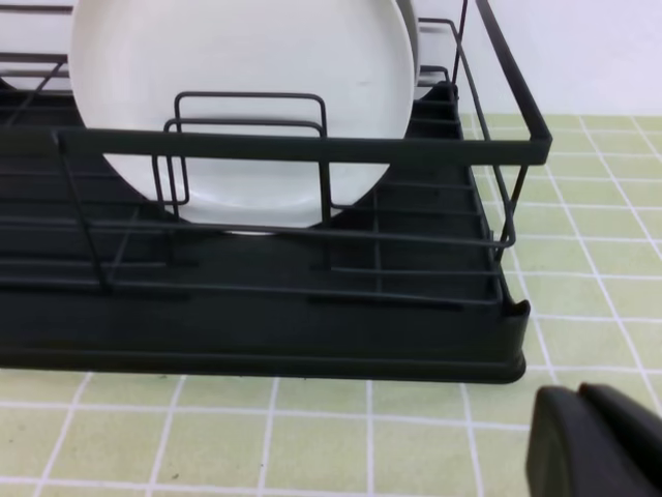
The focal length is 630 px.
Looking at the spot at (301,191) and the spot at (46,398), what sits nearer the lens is the spot at (46,398).
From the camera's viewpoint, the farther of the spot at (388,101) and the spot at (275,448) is the spot at (388,101).
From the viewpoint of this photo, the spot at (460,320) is 33.6 centimeters away.
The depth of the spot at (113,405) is 30.8 centimeters.
